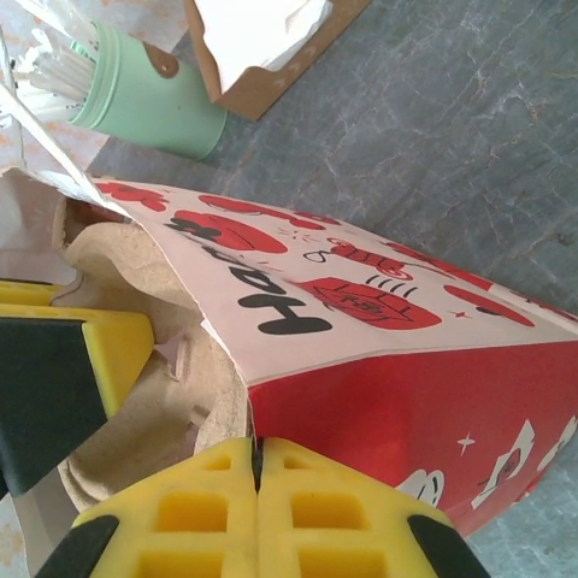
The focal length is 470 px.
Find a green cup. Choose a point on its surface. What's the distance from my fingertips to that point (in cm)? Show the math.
Where the fingertips would meet: at (262, 462), depth ≈ 9.3 cm
Green cup: at (149, 101), depth ≈ 48.9 cm
Ahead = object depth − fingertip depth = 48.9 − 9.3 = 39.6 cm
Right of the fingertips ≈ -11.5 cm
Down from the fingertips ≈ -22.6 cm
Total distance = √(ahead² + right² + down²) = √(39.6² + (-11.5)² + (-22.6)²) = 47.0 cm
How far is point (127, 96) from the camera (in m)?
0.47
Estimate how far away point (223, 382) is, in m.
0.17
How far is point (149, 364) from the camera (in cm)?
18.8
